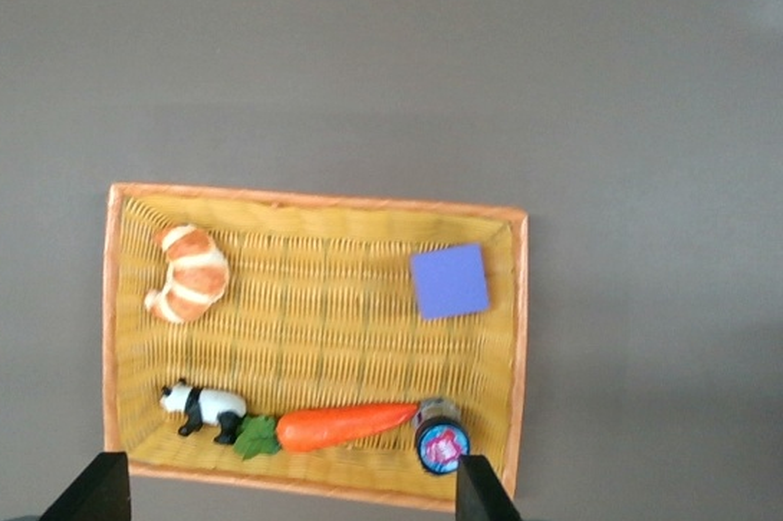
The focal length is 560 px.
Along the approach axis only, how far from the fingertips to the croissant?
Answer: About 38.1 cm
With a tolerance of 5 cm, is the gripper pointed at the purple block? Reply YES or NO.
Answer: NO
Report fingertip-to-yellow woven tray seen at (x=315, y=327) range.
Answer: About 41.6 cm
does the tool need to go right to center on the croissant
Reply YES or NO.
Answer: NO
Current distance from fingertips to the carrot?
Answer: About 39.9 cm
left or right of the gripper, the panda toy?
Answer: Left
Suppose you drive the end effector forward by 60 cm. Would you still come up short of the purple block? Reply YES or NO.
Answer: NO
